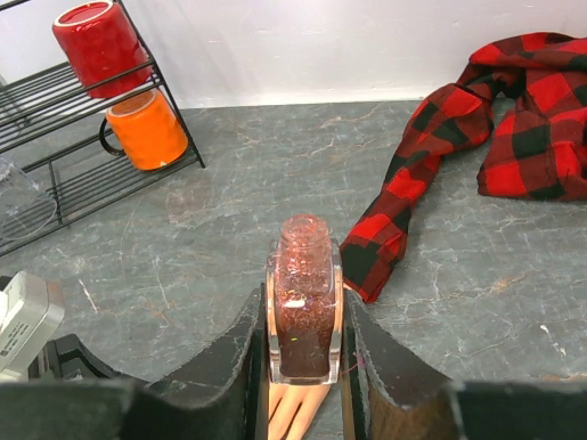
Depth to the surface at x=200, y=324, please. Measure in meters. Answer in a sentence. The depth of the surface at x=200, y=324 is 0.467 metres.
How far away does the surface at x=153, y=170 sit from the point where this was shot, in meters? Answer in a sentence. The distance from the camera to the surface at x=153, y=170 comes out to 0.671 metres.
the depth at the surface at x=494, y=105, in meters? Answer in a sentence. Along the camera's viewing axis, the surface at x=494, y=105 is 0.603 metres out.
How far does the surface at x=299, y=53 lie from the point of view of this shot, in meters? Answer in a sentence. The camera sees the surface at x=299, y=53 at a depth of 0.698 metres.
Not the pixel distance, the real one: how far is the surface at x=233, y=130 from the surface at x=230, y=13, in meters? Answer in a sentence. The real-world distance between the surface at x=233, y=130 and the surface at x=230, y=13 is approximately 0.172 metres.
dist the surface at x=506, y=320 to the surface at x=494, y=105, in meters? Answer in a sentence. The surface at x=506, y=320 and the surface at x=494, y=105 are 0.334 metres apart.
